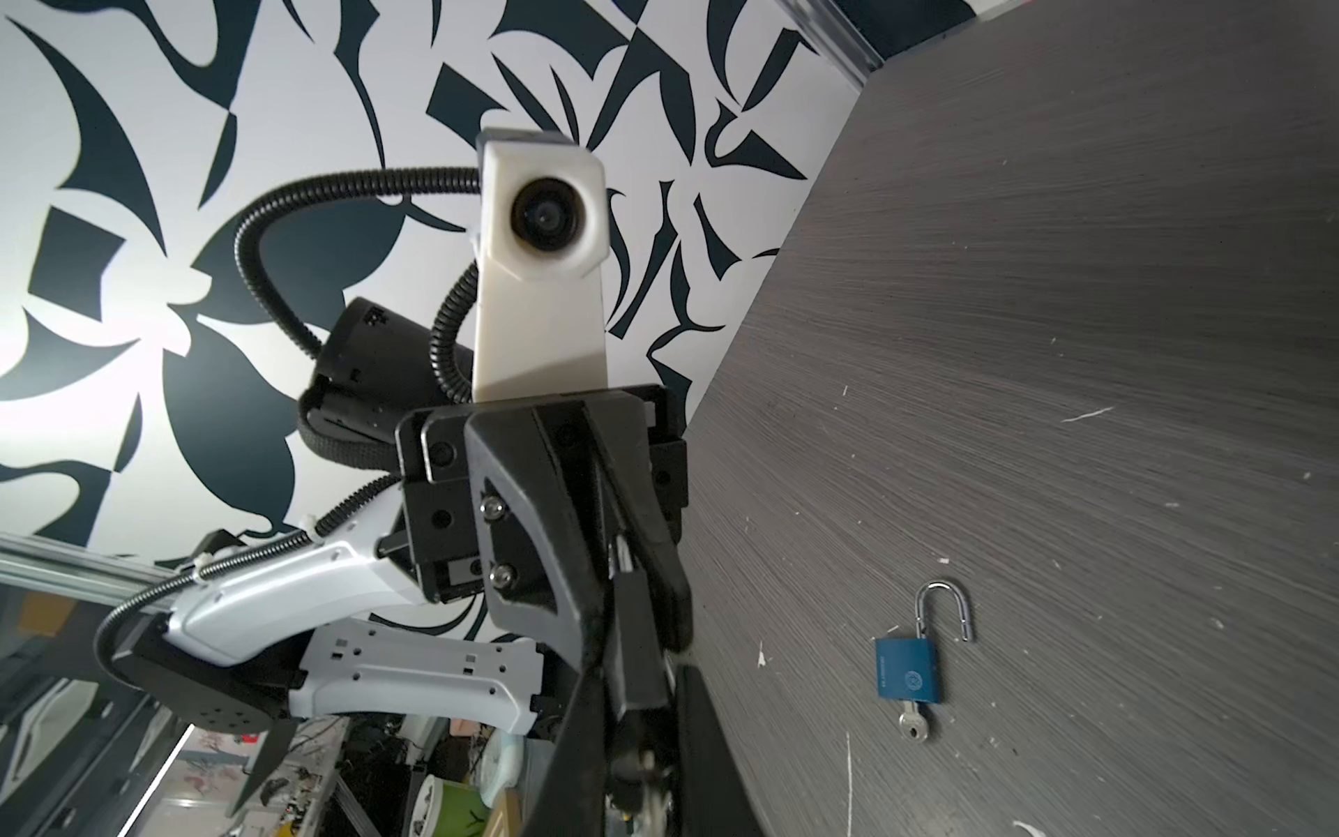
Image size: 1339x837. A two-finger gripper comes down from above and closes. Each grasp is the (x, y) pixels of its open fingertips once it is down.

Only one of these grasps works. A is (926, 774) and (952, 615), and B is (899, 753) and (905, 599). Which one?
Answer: B

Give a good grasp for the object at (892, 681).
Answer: [[871, 673], [957, 679]]

